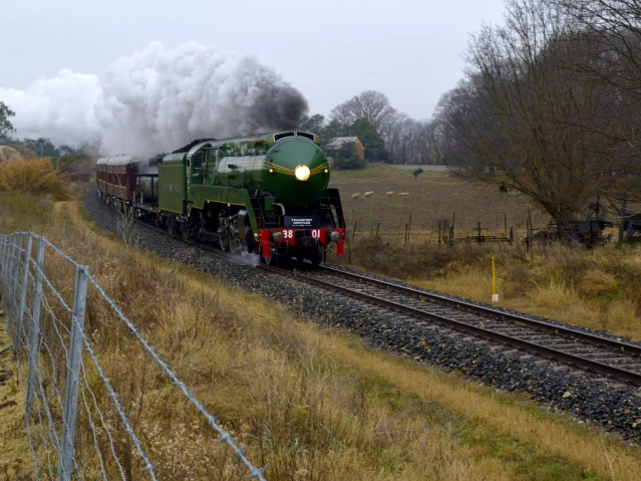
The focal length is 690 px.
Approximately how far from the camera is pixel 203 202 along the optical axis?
21.9 metres

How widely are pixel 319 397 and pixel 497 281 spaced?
42.2 ft

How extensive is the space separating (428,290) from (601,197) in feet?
39.8

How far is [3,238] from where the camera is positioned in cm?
1298

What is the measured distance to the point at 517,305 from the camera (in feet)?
50.5

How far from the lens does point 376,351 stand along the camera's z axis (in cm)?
1055

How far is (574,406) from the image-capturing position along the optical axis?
7.90 meters

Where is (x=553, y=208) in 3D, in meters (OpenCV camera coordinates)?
(7.97, -1.10, 23.21)

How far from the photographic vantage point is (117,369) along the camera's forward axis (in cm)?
561

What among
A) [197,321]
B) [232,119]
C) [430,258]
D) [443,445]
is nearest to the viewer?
[443,445]

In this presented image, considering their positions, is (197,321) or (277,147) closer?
(197,321)

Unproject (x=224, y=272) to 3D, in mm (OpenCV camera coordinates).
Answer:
(-2419, 807, 17351)

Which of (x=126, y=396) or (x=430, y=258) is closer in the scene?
(x=126, y=396)

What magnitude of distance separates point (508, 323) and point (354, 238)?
13324 millimetres

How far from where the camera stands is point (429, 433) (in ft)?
20.3

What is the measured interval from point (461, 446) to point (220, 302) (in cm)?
596

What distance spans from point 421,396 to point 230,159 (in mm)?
13431

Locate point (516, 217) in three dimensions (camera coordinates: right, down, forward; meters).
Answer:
(11.79, -1.39, 40.94)

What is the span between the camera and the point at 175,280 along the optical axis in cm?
1169

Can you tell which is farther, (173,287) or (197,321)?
(173,287)

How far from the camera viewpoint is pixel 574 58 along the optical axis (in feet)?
64.0

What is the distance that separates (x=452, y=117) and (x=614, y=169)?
8215 millimetres

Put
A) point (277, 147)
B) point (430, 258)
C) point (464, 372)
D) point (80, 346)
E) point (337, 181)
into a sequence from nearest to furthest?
point (80, 346) < point (464, 372) < point (277, 147) < point (430, 258) < point (337, 181)
